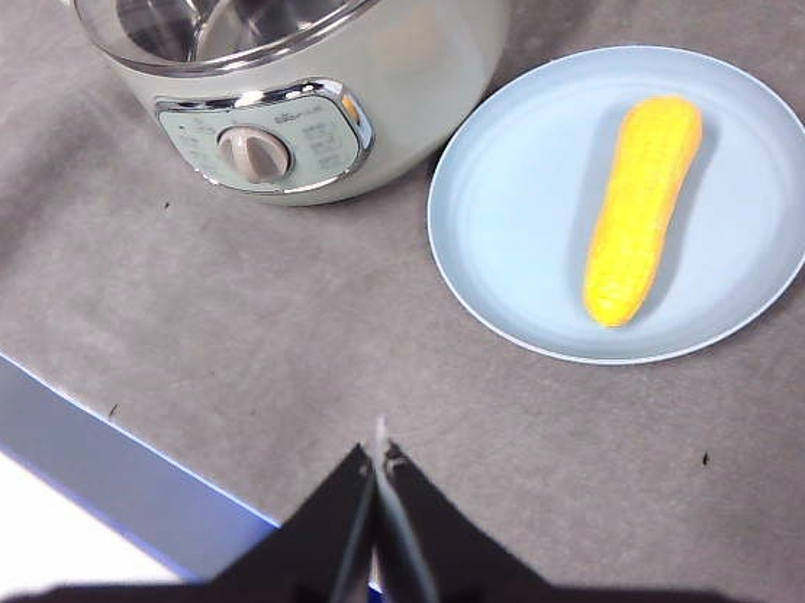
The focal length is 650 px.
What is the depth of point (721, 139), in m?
0.371
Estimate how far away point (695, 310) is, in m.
0.338
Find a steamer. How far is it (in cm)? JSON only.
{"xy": [380, 89], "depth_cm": 34.8}
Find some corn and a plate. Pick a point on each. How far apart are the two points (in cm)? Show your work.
Corn: at (644, 206), depth ≈ 33.1 cm
Plate: at (512, 203), depth ≈ 39.6 cm
Difference across the image ≈ 5.5 cm
Depth difference = 39.6 - 33.1 = 6.5 cm
Total distance = √(difference across the image² + depth difference²) = √(5.5² + 6.5²) = 8.5 cm
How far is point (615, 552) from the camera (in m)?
0.309
